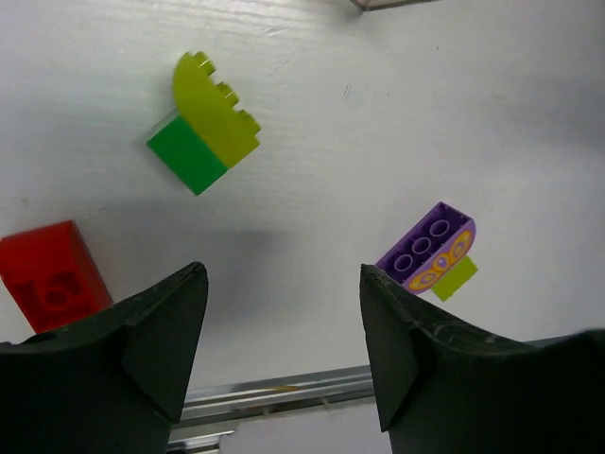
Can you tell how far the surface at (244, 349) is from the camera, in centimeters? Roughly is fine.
26cm
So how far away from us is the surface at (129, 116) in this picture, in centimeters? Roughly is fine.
18cm
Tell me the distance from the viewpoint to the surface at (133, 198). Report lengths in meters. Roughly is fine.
0.19m
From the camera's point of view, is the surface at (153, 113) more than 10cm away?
yes
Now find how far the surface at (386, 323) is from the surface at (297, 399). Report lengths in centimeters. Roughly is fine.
22cm
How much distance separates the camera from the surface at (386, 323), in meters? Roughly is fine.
0.11m
